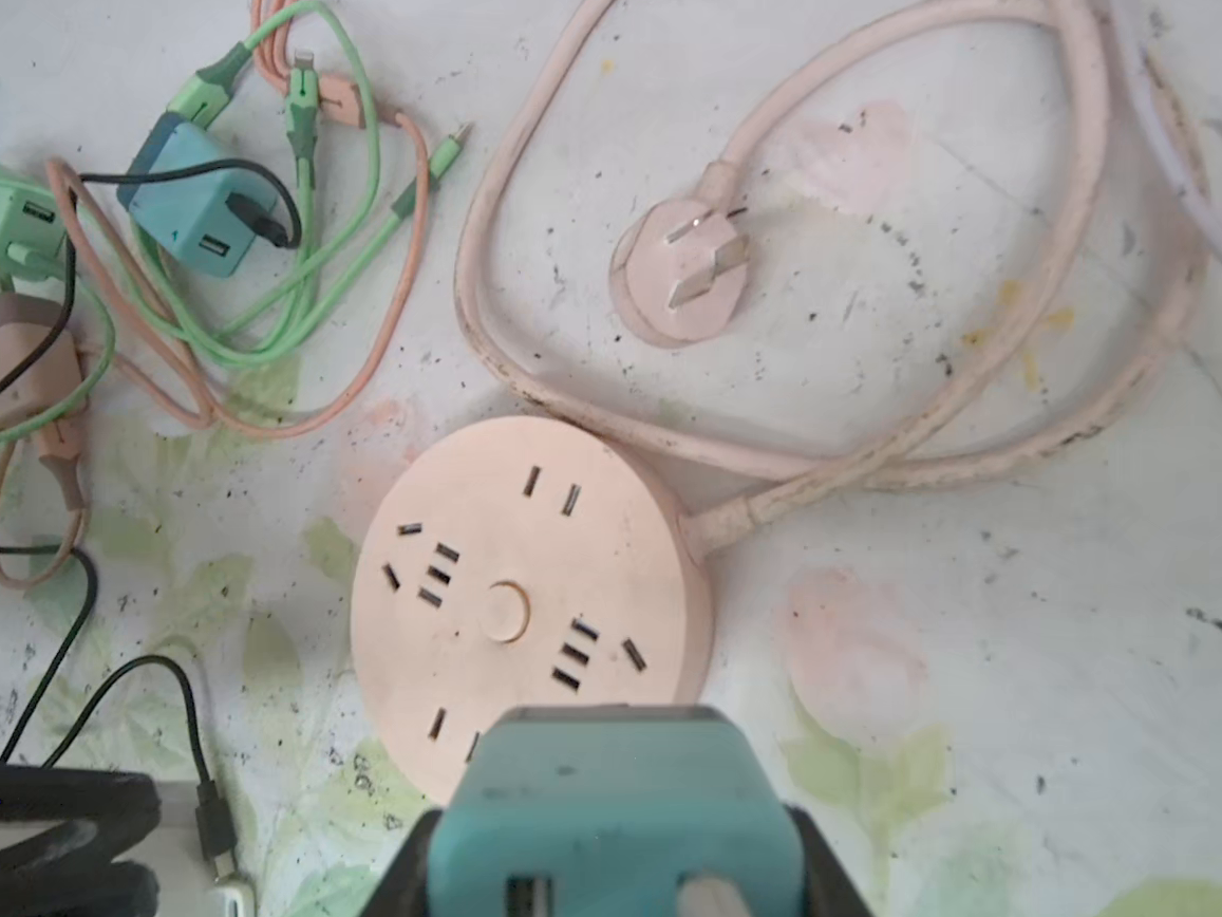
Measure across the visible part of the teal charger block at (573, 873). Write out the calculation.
Actual span: about 3.9 cm
Endpoints: (427, 873), (804, 873)
Apparent span = 804 - 427 = 377 px
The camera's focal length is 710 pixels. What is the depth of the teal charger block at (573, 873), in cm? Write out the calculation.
Depth = focal length * actual span / apparent span = 710 * 3.9 / 377 = 7.3 cm
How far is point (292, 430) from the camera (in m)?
0.25
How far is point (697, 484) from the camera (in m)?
0.20
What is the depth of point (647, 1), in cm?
23.5
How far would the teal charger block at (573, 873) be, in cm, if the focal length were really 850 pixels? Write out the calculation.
Depth = focal length * actual span / apparent span = 850 * 3.9 / 377 = 8.8 cm
